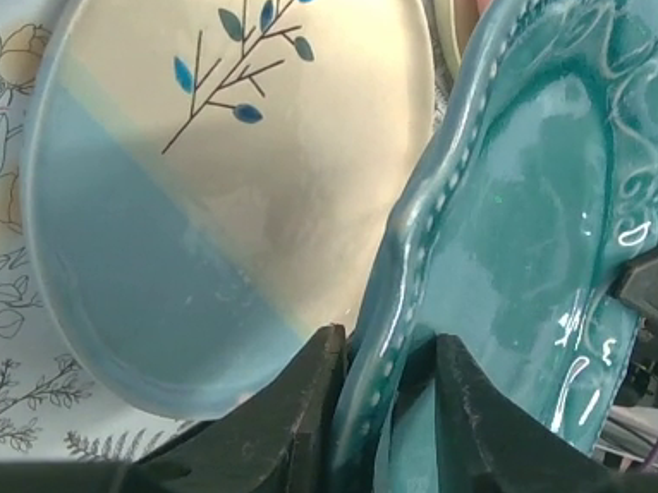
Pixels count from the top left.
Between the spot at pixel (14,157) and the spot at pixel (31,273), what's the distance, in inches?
Approximately 1.4in.
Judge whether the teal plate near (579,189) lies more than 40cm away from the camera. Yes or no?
No.
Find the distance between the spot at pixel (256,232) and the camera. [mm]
Approximately 273mm.
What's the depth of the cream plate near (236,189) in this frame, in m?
Approximately 0.258m.
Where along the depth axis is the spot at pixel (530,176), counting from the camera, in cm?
Approximately 18.3cm.
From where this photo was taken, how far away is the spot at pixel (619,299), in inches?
Approximately 9.3in.
